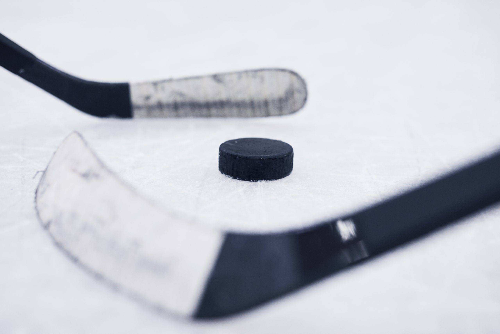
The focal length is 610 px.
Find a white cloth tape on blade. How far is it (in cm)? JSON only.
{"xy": [123, 232], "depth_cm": 43.6}
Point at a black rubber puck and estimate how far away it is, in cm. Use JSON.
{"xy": [255, 159], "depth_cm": 61.7}
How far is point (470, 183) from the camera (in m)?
0.407
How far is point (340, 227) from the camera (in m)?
0.428
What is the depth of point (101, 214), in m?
0.451
